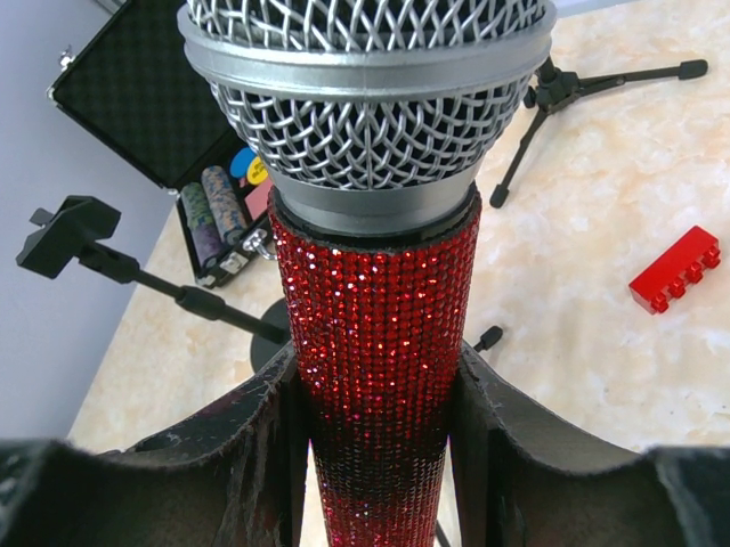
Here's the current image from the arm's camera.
> How far off is the surface at <289, 157> from whoever took this picture?
a: 6.7 centimetres
b: 3.3 centimetres
a
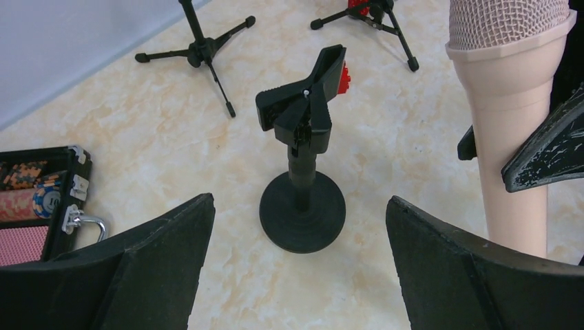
> How far off is the surface at <195, 238> from whoever took this picture?
a: 12.5 centimetres
b: 37.7 centimetres
c: 18.0 centimetres
d: 26.1 centimetres
a
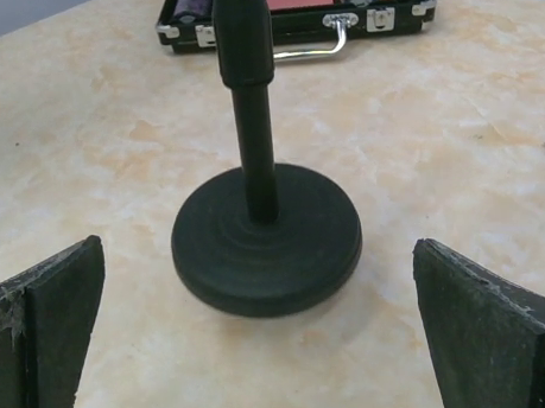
> How far off is the surface at <113, 20> from whoever took this picture?
a: 64.6 centimetres
b: 134.4 centimetres
a
